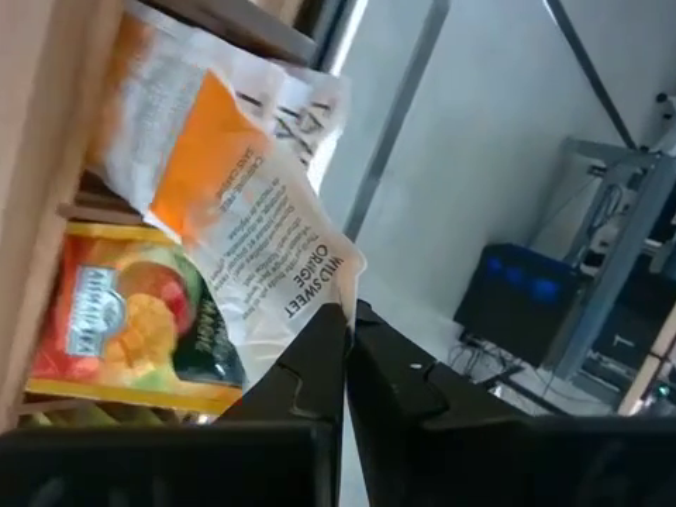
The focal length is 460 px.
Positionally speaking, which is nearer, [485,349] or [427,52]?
[427,52]

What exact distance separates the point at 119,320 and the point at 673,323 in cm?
251.8

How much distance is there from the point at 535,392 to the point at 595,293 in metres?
1.15

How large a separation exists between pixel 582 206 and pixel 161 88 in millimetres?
3080

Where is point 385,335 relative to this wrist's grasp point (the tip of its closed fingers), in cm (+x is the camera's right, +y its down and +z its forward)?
(0.6, -0.2, -2.3)

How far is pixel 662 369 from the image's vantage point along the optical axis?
2192 millimetres

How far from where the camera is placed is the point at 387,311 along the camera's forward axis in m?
2.01

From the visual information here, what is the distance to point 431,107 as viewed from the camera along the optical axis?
1691mm

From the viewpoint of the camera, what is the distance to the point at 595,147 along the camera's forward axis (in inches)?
101.18

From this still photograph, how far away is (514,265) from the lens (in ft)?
7.52

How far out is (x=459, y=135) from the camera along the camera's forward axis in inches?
73.98

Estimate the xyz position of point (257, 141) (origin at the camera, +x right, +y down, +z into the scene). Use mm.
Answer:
(-21, -28, 115)

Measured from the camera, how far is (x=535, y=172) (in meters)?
2.48

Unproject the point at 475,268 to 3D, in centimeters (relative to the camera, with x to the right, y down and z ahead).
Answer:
(70.4, 7.6, 242.2)

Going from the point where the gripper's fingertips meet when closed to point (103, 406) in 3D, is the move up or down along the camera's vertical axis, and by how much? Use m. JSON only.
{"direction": "down", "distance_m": 0.042}

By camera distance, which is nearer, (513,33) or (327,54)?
(327,54)

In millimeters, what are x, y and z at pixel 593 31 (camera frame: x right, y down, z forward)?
(1243, -1082, 2293)

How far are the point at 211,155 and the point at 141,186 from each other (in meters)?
0.05

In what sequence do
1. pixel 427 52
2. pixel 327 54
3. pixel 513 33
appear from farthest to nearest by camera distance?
pixel 513 33 → pixel 427 52 → pixel 327 54

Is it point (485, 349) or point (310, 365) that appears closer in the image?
point (310, 365)

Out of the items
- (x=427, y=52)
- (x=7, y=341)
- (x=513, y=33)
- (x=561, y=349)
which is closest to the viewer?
(x=7, y=341)

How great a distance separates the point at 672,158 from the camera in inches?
85.98

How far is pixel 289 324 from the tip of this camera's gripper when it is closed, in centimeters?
1.6

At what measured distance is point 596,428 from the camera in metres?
0.04

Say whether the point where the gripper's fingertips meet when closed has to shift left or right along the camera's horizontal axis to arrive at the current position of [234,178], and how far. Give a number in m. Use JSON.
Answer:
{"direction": "left", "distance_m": 0.030}

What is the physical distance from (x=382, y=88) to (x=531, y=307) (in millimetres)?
1339

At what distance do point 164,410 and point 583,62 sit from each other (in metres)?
2.76
